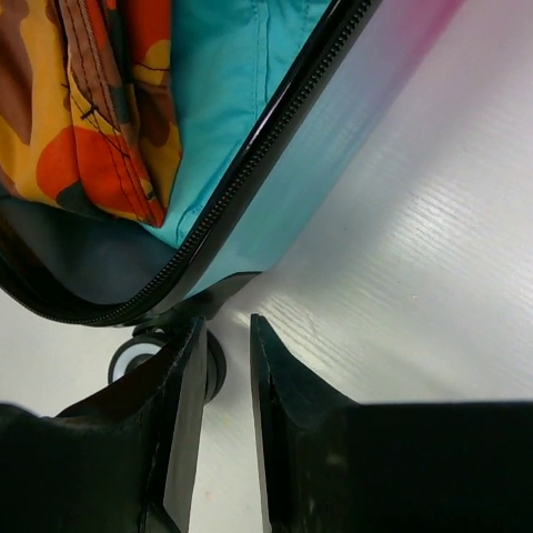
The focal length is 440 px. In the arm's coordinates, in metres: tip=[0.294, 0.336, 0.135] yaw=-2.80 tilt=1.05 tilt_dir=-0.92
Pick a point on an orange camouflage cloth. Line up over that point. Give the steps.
Orange camouflage cloth: pixel (47, 93)
Going straight down, the gripper lands at: (325, 319)
Offset right in the picture ≈ -0.082 m
Offset up in the picture ≈ 0.099 m
Picture right, in the arm's axes = (cos(yaw), sin(yaw)) = (cos(-2.80), sin(-2.80)) = (-0.942, -0.335)
Picture up, in the arm's axes = (-sin(yaw), cos(yaw)) = (0.335, -0.942)
Move = offset right * picture right + offset up * picture up = -0.082 * (-0.942, -0.335) + 0.099 * (0.335, -0.942) = (0.110, -0.066) m
New position = tip + move = (0.294, 0.336) + (0.110, -0.066) = (0.404, 0.270) m
Distance to move = sqrt(0.110^2 + (-0.066)^2) = 0.128 m
Lined up already (within 0.02 m)? 0.128 >= 0.02, so no
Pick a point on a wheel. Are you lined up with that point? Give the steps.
Wheel: pixel (143, 347)
Going straight down, the gripper lands at: (325, 319)
Offset right in the picture ≈ -0.085 m
Offset up in the picture ≈ -0.013 m
Picture right, in the arm's axes = (cos(yaw), sin(yaw)) = (cos(-2.80), sin(-2.80)) = (-0.942, -0.335)
Picture up, in the arm's axes = (-sin(yaw), cos(yaw)) = (0.335, -0.942)
Move = offset right * picture right + offset up * picture up = -0.085 * (-0.942, -0.335) + (-0.013) * (0.335, -0.942) = (0.076, 0.041) m
New position = tip + move = (0.294, 0.336) + (0.076, 0.041) = (0.370, 0.377) m
Distance to move = sqrt(0.076^2 + 0.041^2) = 0.086 m
Lined up (within 0.02 m)? 0.086 >= 0.02, so no
